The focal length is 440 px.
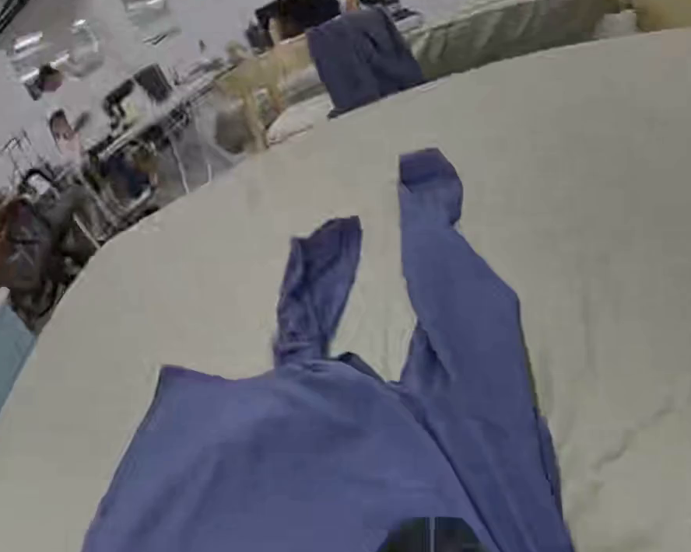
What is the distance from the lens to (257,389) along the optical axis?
0.445 metres

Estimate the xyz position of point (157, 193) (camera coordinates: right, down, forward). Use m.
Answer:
(-1.844, -0.825, 4.094)

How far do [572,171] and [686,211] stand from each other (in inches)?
6.44

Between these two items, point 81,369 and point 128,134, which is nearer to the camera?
point 81,369

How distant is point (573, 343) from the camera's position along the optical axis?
1.051ft

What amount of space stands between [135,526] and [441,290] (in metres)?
0.406

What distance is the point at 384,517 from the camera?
0.275 meters

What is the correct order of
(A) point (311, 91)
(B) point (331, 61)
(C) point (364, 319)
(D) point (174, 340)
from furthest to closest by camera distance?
(A) point (311, 91) → (B) point (331, 61) → (D) point (174, 340) → (C) point (364, 319)

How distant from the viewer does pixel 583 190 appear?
1.513ft

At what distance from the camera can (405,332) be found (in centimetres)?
41.9

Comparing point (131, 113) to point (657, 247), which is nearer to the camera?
point (657, 247)

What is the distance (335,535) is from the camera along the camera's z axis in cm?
28.4

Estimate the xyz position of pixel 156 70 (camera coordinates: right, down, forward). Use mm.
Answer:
(-3202, -3369, 6484)

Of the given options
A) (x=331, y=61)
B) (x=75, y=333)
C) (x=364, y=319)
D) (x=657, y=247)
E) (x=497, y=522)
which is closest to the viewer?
(x=497, y=522)

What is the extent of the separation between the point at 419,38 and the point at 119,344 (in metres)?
1.751

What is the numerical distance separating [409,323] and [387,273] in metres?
0.094

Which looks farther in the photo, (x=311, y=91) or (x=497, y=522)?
(x=311, y=91)

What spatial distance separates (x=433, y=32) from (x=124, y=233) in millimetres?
1495

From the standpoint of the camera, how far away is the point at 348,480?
1.030ft

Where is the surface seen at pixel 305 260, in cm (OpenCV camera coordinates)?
(-5.1, -2.0, 56.3)

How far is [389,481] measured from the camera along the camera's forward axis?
0.960 feet

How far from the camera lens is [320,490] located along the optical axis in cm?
32.0

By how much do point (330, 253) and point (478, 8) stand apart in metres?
1.847
